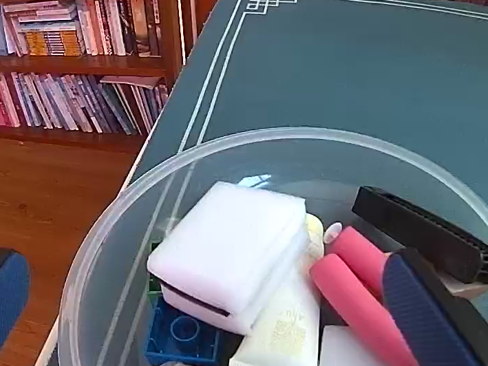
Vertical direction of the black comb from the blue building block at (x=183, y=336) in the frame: up
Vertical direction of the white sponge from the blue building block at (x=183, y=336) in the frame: up
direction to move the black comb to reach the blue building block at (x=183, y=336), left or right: left
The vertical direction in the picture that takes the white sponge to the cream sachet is down.
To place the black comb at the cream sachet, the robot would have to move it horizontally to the left in the image.
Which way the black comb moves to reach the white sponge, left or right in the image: left.
